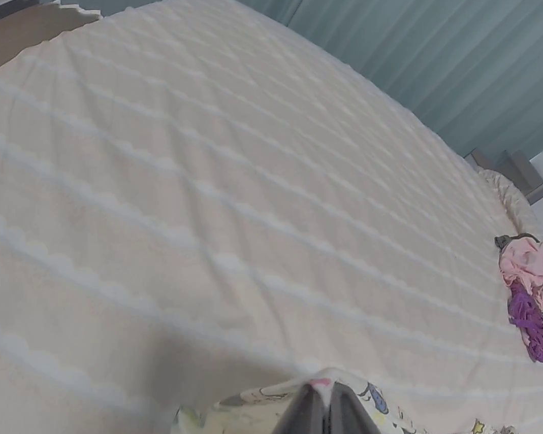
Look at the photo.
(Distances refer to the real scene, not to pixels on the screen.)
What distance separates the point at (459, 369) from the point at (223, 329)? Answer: 37.4 centimeters
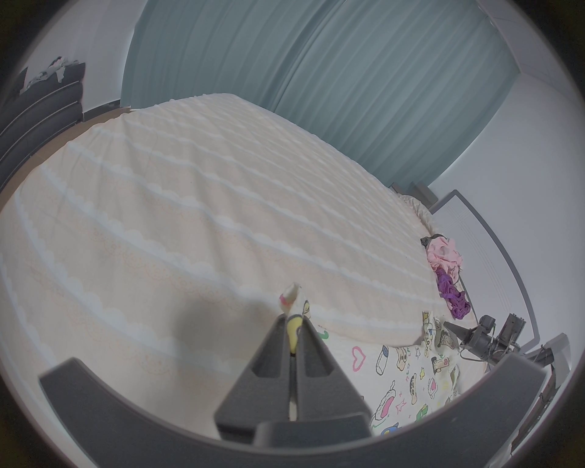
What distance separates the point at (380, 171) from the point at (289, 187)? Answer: 139.0 centimeters
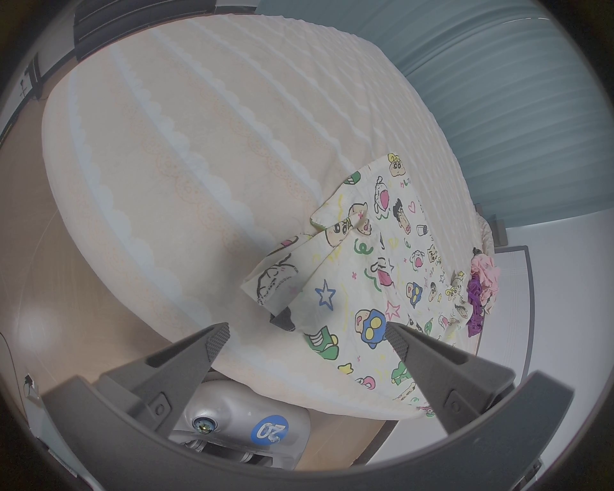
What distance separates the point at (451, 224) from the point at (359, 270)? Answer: 51.9 centimeters
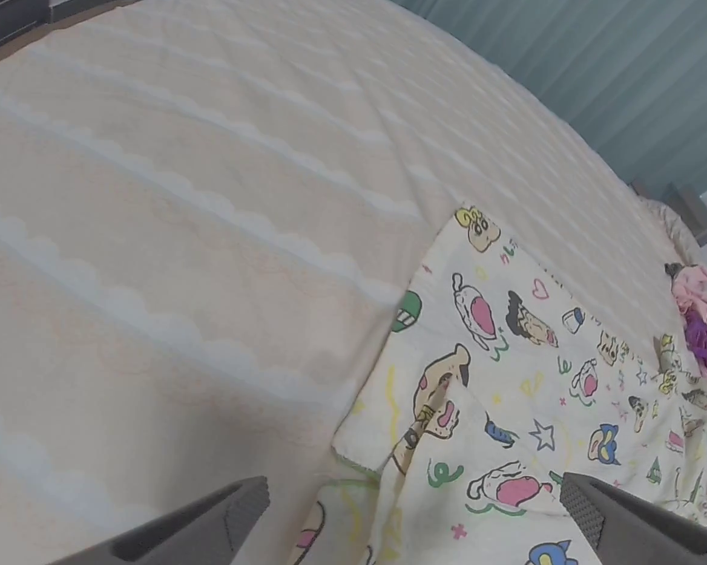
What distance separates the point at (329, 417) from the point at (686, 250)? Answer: 146.0 centimeters
